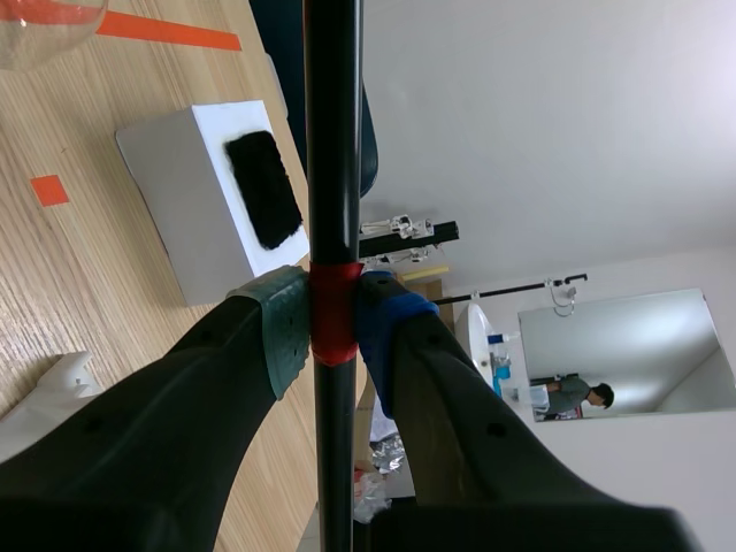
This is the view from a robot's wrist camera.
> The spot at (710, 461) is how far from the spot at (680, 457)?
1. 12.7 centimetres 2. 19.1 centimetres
1.
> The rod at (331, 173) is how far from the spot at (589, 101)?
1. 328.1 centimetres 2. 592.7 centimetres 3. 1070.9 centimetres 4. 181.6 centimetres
4.
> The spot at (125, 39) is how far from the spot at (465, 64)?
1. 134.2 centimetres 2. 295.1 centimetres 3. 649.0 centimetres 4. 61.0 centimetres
1.
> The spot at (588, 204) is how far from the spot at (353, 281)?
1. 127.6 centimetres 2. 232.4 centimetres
2.
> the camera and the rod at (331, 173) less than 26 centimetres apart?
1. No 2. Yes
2.
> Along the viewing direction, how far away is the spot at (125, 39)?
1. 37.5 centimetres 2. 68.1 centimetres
1.
